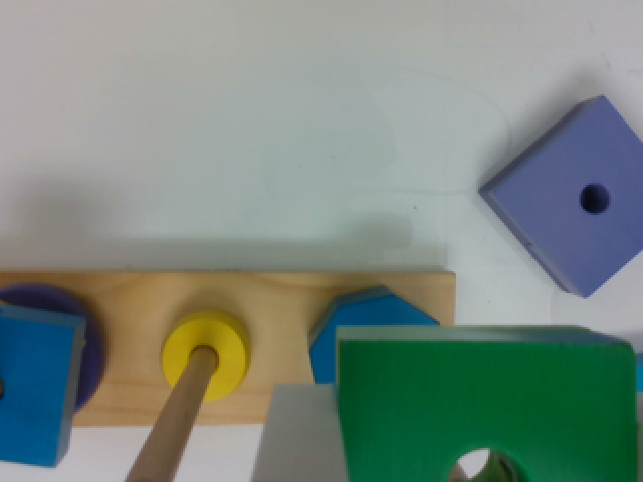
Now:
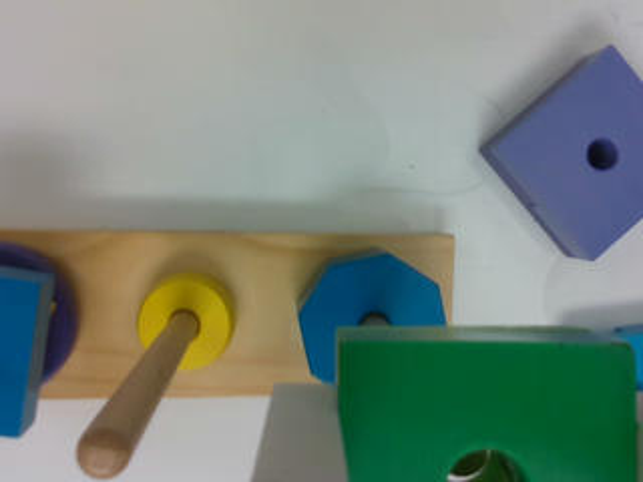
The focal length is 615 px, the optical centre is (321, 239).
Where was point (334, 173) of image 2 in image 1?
[343, 214]
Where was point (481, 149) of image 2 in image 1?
[481, 191]
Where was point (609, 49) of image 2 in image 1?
[601, 99]
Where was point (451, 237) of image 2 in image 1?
[452, 275]
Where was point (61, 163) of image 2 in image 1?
[89, 207]
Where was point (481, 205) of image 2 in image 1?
[481, 243]
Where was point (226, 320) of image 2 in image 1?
[242, 354]
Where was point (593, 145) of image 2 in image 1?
[586, 189]
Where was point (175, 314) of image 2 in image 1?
[196, 350]
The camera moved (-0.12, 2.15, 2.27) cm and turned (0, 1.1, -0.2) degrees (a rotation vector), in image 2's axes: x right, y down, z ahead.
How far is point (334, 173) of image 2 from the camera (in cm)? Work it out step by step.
Same point in image 1: (343, 214)
Lens distortion: small
Corrected for the turn = (343, 214) rotated by (0, -1.1, 0.2) degrees = (331, 214)
Shift in y = 214 - 173 = 41 px
Pixels from centre = 214 - 239 = -25 px
Depth = (focal length * move down - pixels from centre * move ahead) / shift = (615 * 2.15 - (-25) * 2.27) / 41 = (1322.25 - (-56.75)) / 41 = 1379 / 41 = 33.6 cm
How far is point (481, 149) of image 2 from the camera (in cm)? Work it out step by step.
Same point in image 1: (481, 191)
Lens distortion: small
Corrected for the turn = (481, 191) rotated by (0, -1.1, 0.2) degrees = (469, 192)
Shift in y = 192 - 149 = 43 px
Pixels from centre = 192 - 239 = -47 px
Depth = (focal length * move down - pixels from centre * move ahead) / shift = (615 * 2.15 - (-47) * 2.27) / 43 = (1322.25 - (-106.69)) / 43 = 1428.94 / 43 = 33.2 cm
